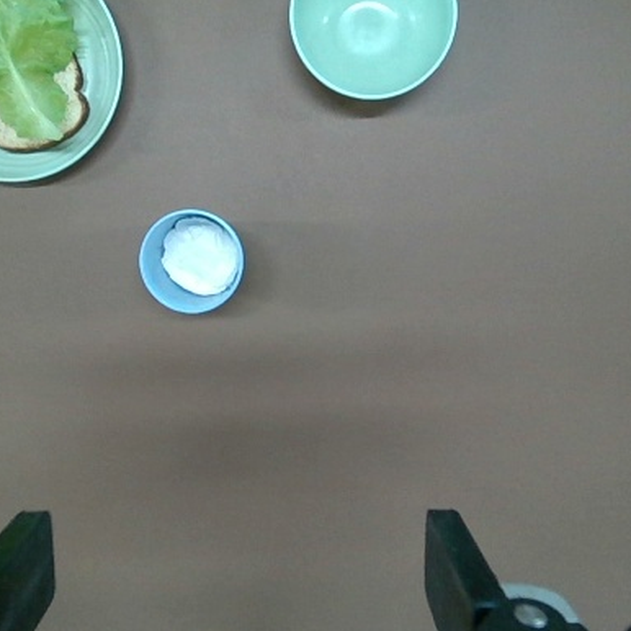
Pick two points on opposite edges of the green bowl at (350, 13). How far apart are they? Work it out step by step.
True span ≈ 13.5 cm
Edges: (290, 13), (456, 13)
Span in pixels = 456 - 290 = 166 px
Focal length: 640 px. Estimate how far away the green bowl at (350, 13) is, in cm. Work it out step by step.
Depth = focal length · true span / span in pixels = 640 · 13.5 / 166 = 52.0 cm
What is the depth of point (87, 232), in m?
0.582
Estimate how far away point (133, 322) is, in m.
0.591
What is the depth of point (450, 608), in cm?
12.7
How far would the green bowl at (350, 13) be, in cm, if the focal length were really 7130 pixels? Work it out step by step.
Depth = focal length · true span / span in pixels = 7130 · 13.5 / 166 = 579.8 cm
